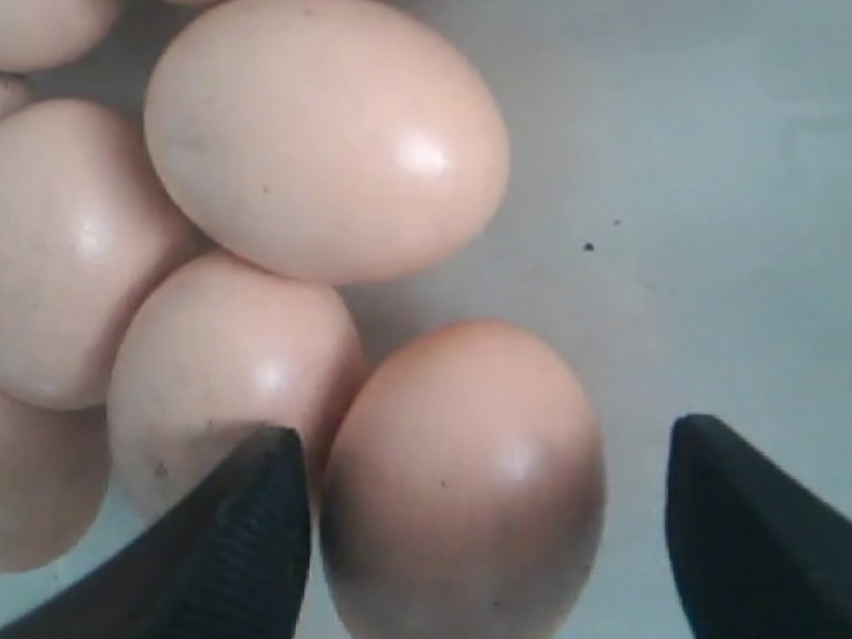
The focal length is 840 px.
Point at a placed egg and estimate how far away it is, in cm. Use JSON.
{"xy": [463, 500], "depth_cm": 10.4}
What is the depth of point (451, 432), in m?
0.107
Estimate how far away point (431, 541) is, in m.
0.104
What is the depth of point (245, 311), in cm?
12.6
